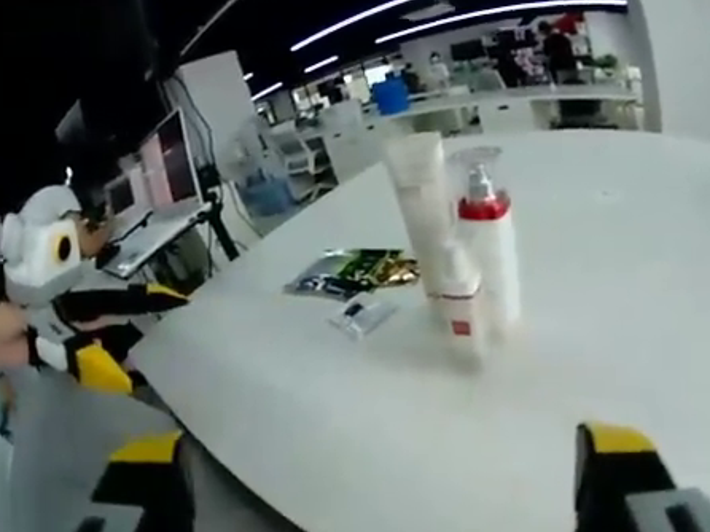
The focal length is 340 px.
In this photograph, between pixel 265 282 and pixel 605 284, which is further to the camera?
pixel 265 282

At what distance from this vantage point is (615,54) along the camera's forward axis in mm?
2955

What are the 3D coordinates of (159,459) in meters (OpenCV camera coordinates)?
(-0.058, 0.054, 0.073)

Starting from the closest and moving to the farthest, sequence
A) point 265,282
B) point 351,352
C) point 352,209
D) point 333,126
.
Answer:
1. point 351,352
2. point 265,282
3. point 352,209
4. point 333,126

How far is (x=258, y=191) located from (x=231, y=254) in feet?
9.896

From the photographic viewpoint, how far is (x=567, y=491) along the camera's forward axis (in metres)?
0.141

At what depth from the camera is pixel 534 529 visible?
0.426ft

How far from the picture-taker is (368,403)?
27.0cm

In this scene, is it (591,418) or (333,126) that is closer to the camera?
(591,418)

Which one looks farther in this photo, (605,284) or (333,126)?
(333,126)

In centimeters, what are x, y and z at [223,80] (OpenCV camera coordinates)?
(-191.9, -266.0, 399.4)

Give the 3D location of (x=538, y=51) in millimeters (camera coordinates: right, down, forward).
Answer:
(2338, -2901, 3252)

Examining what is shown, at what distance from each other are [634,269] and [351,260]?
392 millimetres

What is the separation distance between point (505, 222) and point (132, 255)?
2.376ft

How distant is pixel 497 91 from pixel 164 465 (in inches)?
133.67

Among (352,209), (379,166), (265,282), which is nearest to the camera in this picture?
(265,282)

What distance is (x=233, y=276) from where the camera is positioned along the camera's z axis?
64.1 cm

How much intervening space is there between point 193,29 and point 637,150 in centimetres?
444.4

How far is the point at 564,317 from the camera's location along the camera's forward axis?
267 mm

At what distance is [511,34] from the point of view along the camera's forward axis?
3461 millimetres

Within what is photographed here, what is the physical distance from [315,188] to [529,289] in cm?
349.5

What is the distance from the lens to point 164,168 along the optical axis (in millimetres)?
741

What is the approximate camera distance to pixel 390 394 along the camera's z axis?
27.0 cm
